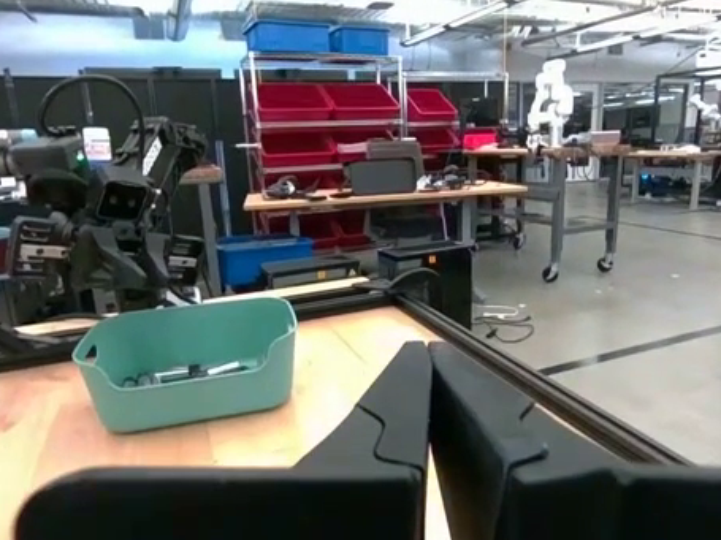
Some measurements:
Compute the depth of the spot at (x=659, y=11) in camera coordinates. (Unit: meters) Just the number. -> 5.062
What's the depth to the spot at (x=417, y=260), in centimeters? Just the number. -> 261.8
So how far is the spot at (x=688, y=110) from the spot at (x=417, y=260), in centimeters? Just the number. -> 481.9
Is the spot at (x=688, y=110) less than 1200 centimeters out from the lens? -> yes
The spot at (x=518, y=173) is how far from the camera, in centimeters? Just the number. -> 421.9
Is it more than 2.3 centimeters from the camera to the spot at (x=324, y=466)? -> yes
